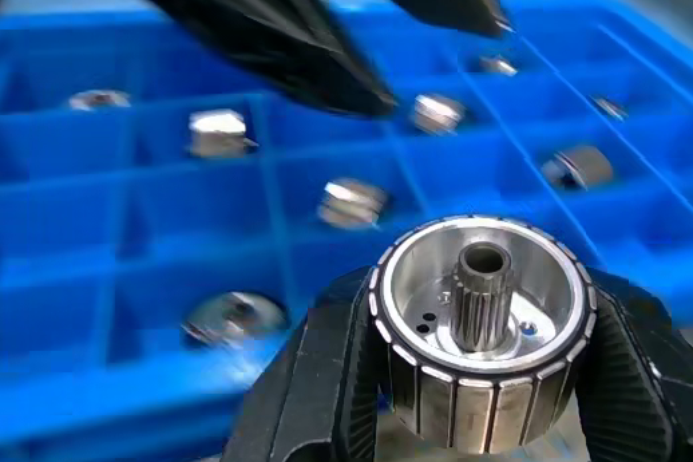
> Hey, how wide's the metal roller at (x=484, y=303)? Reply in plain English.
1.2 in wide.
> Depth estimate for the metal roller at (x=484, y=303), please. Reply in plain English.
3.0 in, roughly.
